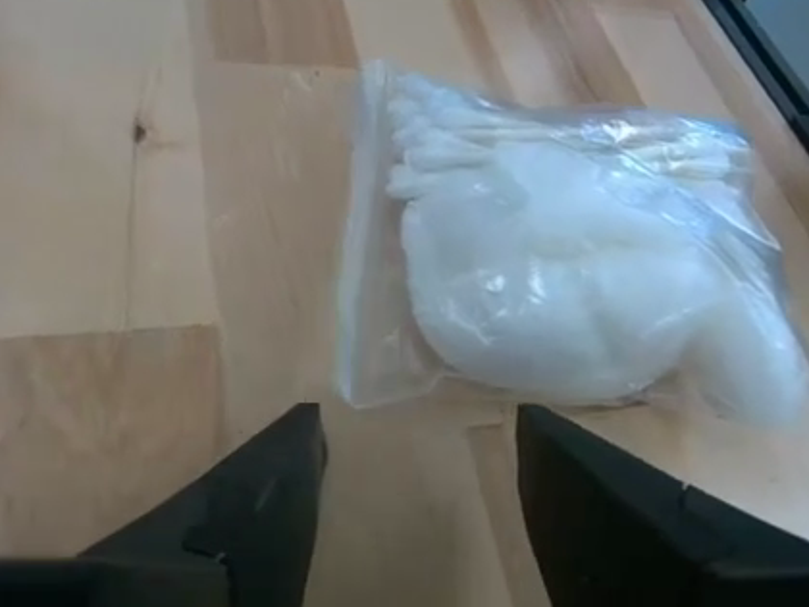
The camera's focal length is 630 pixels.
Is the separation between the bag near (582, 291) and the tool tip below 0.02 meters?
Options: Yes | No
No
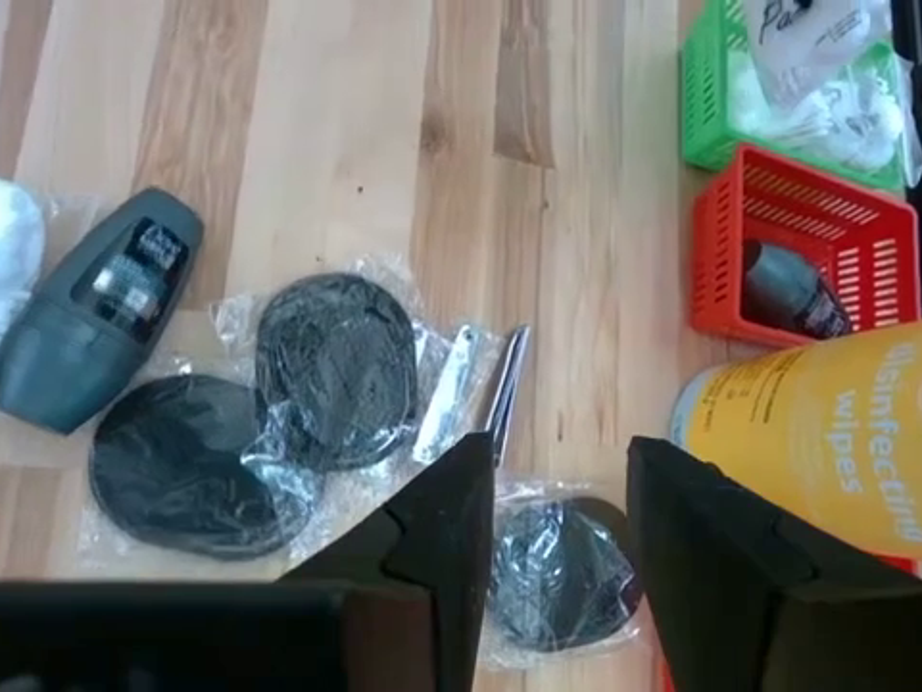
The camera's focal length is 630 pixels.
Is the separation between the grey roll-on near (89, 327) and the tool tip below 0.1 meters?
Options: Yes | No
No
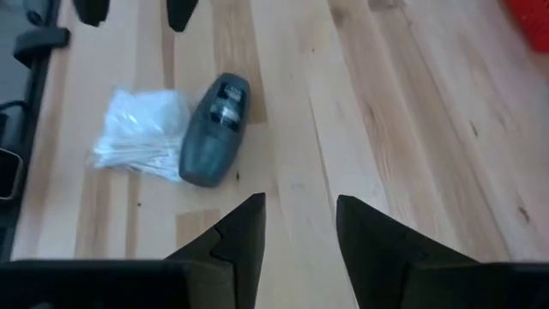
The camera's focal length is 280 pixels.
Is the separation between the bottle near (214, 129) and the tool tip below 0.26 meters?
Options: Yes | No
Yes
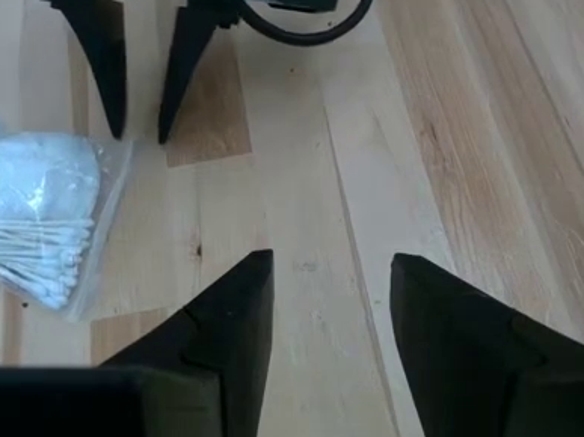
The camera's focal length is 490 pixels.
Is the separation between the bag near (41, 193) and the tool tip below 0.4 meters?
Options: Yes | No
Yes
